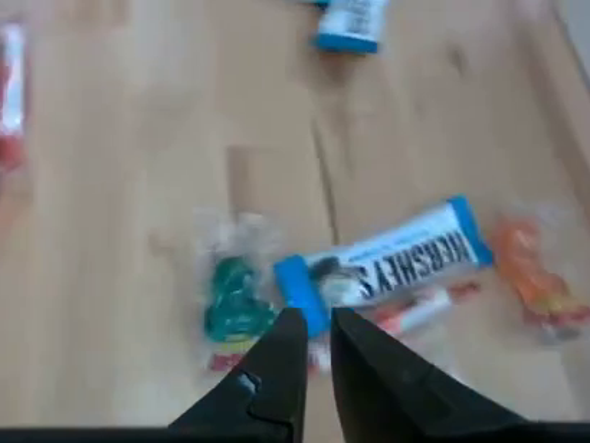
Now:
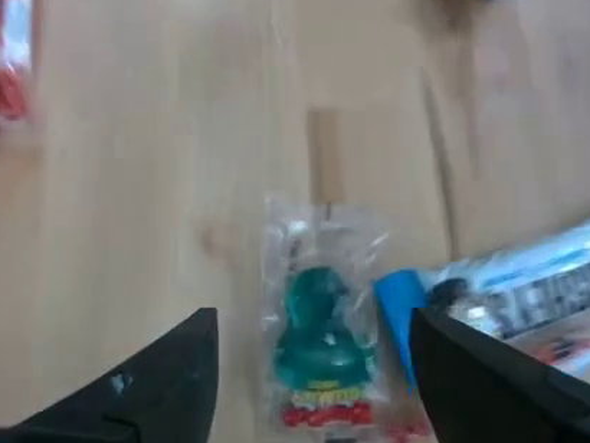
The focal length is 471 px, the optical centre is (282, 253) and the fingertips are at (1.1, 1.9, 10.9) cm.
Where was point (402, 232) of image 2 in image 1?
[295, 228]
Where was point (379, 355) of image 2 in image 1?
[276, 315]
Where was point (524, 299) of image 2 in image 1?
[380, 270]
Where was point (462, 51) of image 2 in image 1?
[341, 99]
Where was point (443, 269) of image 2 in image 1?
[322, 251]
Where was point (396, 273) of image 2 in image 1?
[290, 257]
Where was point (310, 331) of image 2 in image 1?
[227, 301]
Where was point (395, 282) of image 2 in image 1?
[289, 264]
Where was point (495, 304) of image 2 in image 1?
[359, 274]
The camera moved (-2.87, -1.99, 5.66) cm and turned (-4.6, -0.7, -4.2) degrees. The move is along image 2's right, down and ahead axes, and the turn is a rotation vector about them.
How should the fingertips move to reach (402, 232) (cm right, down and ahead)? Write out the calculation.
In image 1: (295, 228)
Lens distortion: small
With the camera's turn undone = (295, 228) rotated by (4.6, 0.7, 4.2) degrees = (304, 191)
Disparity in x = 304 - 402 = -98 px
Pixels from centre = 304 - 282 = 22 px
Depth = (focal length · move right - pixels from centre · move ahead) / disparity = (471 · (-2.87) - 22 · 5.66) / (-98) = (-1351.77 - 124.52) / (-98) = -1476.29 / (-98) = 15.1 cm
Right of the camera = (x - centre x) · depth / focal length = (402 - 282) · 15.1 / 471 = 3.8 cm
Down from the camera = (y - centre y) · depth / focal length = (232 - 253) · 15.1 / 471 = -0.7 cm
From the fingertips = (right, down, depth) - fingertips = (3.8, -0.7, 15.1) - (1.1, 1.9, 10.9) = (2.7, -2.6, 4.2) cm
Would the fingertips close on that exact spot? no
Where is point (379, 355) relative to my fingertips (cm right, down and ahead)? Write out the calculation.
In image 1: (276, 315)
Lens distortion: small
With the camera's turn undone = (276, 315) rotated by (4.6, 0.7, 4.2) degrees = (279, 276)
Disparity in x = 279 - 379 = -100 px
Pixels from centre = 279 - 282 = -3 px
Depth = (focal length · move right - pixels from centre · move ahead) / disparity = (471 · (-2.87) - (-3) · 5.66) / (-100) = (-1351.77 - (-16.98)) / (-100) = -1334.79 / (-100) = 13.3 cm
Right of the camera = (x - centre x) · depth / focal length = (379 - 282) · 13.3 / 471 = 2.7 cm
Down from the camera = (y - centre y) · depth / focal length = (355 - 253) · 13.3 / 471 = 2.9 cm
From the fingertips = (right, down, depth) - fingertips = (2.7, 2.9, 13.3) - (1.1, 1.9, 10.9) = (1.6, 1.0, 2.4) cm
Would the fingertips close on that exact spot? no
